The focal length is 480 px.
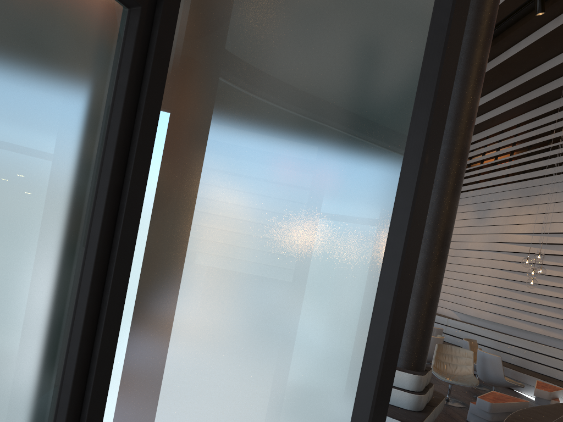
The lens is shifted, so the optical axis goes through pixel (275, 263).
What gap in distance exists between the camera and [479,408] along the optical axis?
5941 millimetres

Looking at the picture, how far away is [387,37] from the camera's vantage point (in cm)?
67

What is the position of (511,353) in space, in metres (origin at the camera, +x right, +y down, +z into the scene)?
(4.57, 1.75, 9.41)

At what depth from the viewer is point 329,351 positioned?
2.22 feet

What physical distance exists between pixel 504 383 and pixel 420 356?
9.90 ft

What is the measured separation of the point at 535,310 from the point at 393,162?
9616 millimetres

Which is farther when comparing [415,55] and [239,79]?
[239,79]

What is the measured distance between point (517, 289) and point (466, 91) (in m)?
5.61

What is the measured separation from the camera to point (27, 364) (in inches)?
27.7

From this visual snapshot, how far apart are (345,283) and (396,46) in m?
0.33

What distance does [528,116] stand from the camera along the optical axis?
386 inches

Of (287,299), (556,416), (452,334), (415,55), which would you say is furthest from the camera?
(452,334)

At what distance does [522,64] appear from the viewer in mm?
8635

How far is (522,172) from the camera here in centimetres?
973

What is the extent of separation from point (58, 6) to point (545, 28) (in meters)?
8.89

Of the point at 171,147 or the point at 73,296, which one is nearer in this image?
the point at 73,296

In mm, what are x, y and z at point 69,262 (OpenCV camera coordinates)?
(-316, -2, 739)

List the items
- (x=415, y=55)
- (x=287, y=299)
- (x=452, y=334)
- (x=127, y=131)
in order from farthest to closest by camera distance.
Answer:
(x=452, y=334) > (x=127, y=131) > (x=287, y=299) > (x=415, y=55)

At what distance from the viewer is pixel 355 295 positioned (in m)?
0.66

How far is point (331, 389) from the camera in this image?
0.67 meters

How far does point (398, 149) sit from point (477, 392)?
8405 millimetres

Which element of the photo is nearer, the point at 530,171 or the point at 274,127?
the point at 274,127

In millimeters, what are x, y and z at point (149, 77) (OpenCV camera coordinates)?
(-202, -297, 775)
